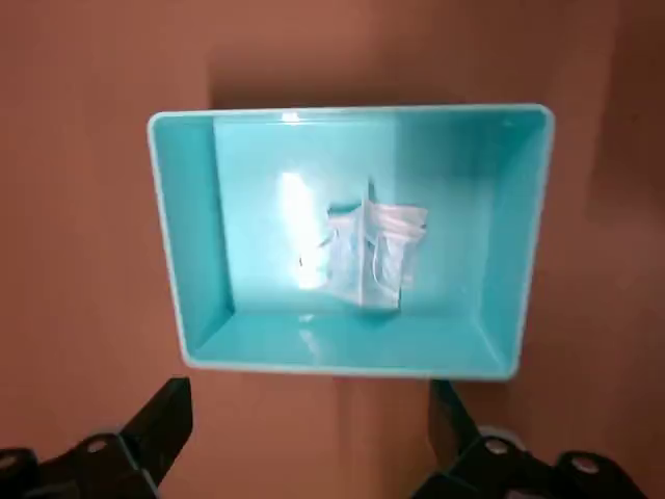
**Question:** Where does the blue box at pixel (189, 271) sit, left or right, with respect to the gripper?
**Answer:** left

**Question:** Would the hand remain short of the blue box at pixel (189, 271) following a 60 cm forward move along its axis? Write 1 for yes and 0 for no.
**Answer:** 0

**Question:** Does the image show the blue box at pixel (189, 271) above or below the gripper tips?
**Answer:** above

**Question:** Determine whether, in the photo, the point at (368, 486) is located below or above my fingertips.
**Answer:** below

